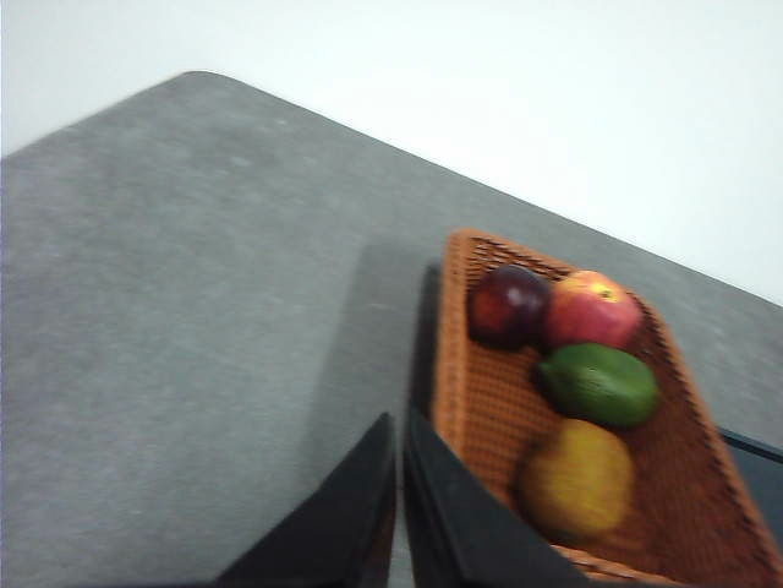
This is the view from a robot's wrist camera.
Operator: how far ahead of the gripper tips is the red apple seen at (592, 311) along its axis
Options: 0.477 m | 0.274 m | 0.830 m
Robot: 0.274 m
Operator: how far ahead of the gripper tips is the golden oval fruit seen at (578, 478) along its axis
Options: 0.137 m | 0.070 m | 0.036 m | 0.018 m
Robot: 0.137 m
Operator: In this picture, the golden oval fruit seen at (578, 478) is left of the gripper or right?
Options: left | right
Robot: right
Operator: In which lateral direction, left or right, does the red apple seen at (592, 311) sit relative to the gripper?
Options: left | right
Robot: right
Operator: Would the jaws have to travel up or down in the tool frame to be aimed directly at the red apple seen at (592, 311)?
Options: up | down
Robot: down
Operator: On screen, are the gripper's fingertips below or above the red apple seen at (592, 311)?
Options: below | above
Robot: below
